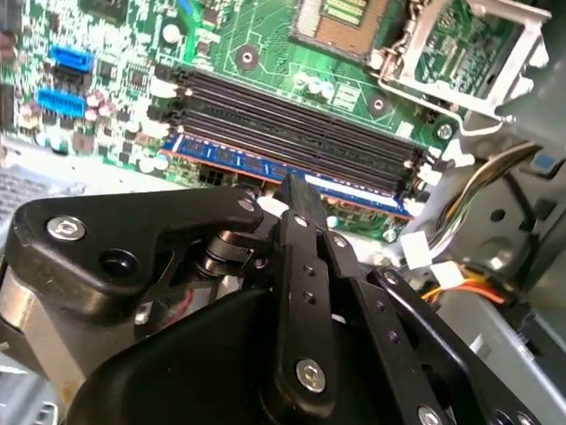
Depth to the ram at pixel x=255, y=162, please.
1) 19 cm 2) 9 cm
-> 1)
how far past point x=237, y=382 is the processor socket at pixel x=352, y=13, depth-wise
1) 12 cm 2) 25 cm
-> 1)
Judging from the image, how far is point x=237, y=382 from the ram at pixel x=255, y=162?
1) 9 cm 2) 14 cm
-> 2)
Tell me the distance from the camera to point x=136, y=267.
1) 5 cm 2) 7 cm
-> 2)
Estimate how far from the lens point x=436, y=375 is.
1) 4 cm 2) 10 cm 3) 46 cm 4) 21 cm
-> 2)
